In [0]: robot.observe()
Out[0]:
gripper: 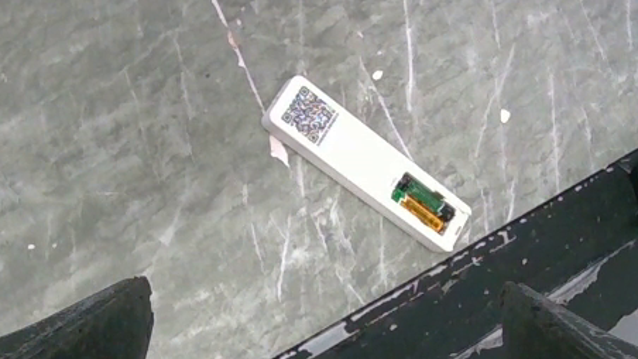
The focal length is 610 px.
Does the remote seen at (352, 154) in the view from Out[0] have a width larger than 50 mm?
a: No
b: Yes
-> a
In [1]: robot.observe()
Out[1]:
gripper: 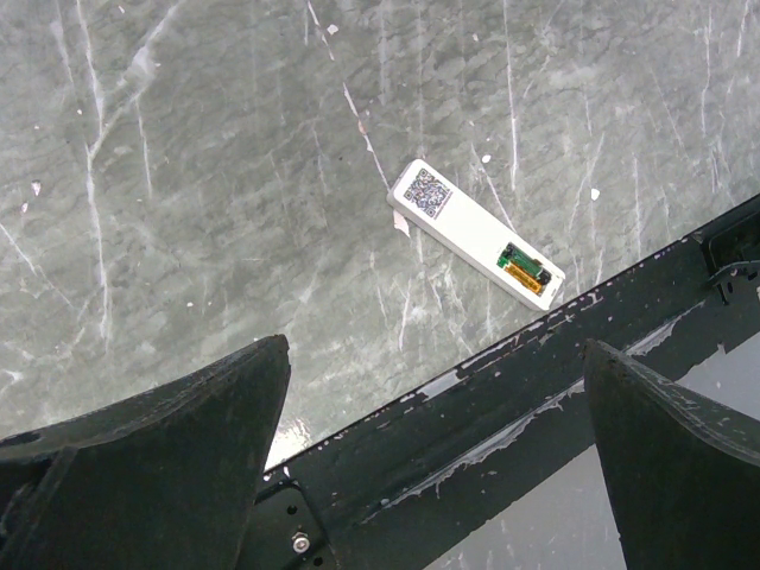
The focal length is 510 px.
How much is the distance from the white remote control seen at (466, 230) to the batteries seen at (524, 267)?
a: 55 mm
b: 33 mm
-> a
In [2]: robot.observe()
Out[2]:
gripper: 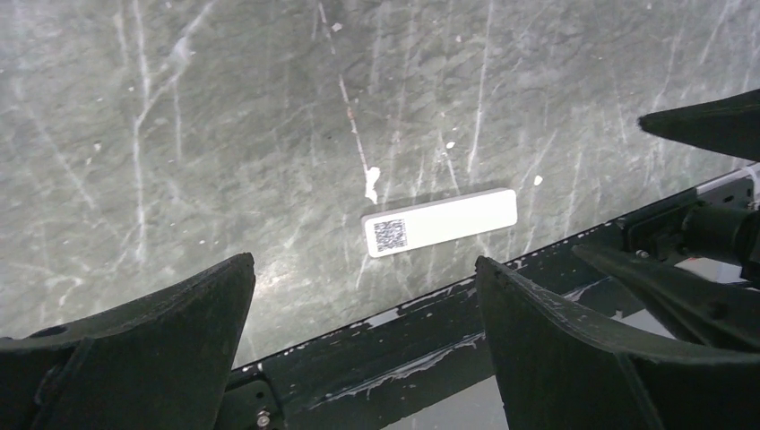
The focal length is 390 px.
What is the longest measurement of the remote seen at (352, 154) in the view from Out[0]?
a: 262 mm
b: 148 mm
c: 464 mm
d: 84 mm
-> b
